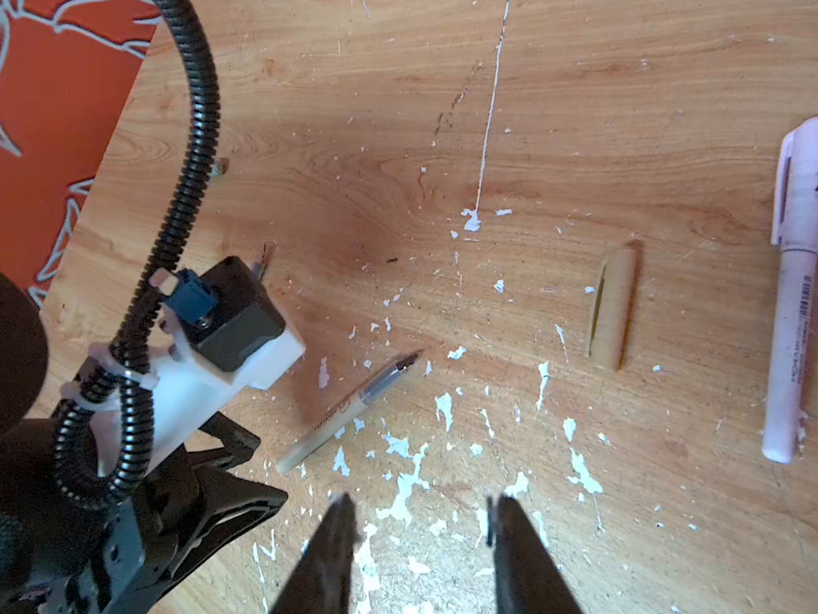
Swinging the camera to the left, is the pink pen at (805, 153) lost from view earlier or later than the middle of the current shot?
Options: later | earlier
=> earlier
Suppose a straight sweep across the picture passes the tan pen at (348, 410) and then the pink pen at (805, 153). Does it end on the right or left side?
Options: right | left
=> right
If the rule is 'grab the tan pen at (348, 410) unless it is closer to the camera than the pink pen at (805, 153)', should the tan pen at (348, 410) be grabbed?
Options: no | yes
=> yes
